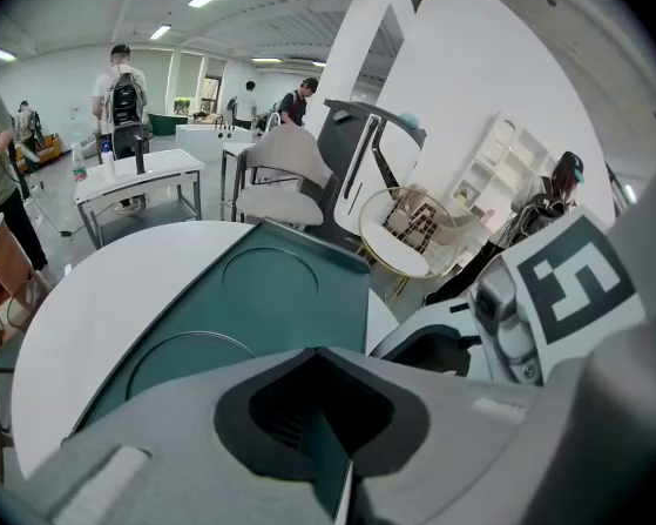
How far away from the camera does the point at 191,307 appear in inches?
4.07

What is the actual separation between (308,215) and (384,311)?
72.4 centimetres

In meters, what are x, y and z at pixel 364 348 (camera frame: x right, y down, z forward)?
(0.031, 0.072, 0.139)

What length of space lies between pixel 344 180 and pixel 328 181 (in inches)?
9.94

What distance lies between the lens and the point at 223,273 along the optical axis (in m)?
0.14

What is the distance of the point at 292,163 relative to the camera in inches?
39.26

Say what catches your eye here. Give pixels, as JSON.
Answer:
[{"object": "wire chair", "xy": [411, 228]}]

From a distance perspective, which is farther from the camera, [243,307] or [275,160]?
[275,160]

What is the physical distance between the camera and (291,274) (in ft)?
0.54

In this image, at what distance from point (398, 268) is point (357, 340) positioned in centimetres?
71.6

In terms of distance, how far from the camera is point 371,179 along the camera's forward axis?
43.40 inches

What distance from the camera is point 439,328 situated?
0.394 ft

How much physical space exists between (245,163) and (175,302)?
3.096 ft

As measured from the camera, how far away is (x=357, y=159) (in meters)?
1.08

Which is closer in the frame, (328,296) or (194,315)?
(194,315)

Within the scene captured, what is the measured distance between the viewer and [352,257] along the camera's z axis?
20.3cm

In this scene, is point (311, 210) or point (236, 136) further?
point (236, 136)

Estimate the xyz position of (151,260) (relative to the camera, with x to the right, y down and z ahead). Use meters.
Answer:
(-0.244, -0.004, 0.181)
